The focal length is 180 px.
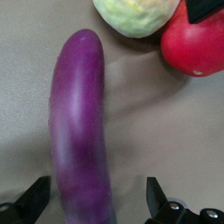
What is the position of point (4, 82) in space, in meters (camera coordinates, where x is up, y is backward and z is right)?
(0.023, -0.139, -0.084)

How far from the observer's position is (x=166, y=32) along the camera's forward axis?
15.2 cm

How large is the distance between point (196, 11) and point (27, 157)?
0.154m

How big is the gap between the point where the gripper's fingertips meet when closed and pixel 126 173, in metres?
0.027

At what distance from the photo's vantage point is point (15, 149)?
138mm

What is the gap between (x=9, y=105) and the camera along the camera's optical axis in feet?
0.457

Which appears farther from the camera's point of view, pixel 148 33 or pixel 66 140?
pixel 148 33

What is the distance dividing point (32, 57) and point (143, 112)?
0.361ft

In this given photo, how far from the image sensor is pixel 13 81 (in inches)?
5.57

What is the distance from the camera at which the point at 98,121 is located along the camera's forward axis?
12.6cm

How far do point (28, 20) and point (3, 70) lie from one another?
0.154ft

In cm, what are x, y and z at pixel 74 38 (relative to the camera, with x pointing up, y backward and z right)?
(5.4, -13.3, -2.8)

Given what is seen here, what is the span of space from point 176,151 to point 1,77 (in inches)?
6.83

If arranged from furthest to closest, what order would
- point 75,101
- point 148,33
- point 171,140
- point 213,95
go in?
point 213,95
point 171,140
point 148,33
point 75,101

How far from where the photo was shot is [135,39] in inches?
7.08

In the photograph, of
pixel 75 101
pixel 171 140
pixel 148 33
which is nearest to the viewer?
pixel 75 101

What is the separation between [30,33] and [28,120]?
7.2cm

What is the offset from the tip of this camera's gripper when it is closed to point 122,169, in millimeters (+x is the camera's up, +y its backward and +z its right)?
(11, -2, 22)

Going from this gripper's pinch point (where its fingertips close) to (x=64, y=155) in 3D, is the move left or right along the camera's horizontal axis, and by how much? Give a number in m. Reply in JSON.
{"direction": "left", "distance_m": 0.018}

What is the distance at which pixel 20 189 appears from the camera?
0.450 ft

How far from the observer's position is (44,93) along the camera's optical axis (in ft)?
0.487

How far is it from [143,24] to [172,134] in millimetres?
109

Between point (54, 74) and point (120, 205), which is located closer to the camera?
point (54, 74)

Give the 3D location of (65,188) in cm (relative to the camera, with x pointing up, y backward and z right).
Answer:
(-5.0, -11.7, -3.1)

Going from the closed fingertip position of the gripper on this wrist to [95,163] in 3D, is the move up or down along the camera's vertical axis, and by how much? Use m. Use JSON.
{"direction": "up", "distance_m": 0.029}

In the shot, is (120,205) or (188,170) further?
(188,170)

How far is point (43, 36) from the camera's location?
0.152 meters
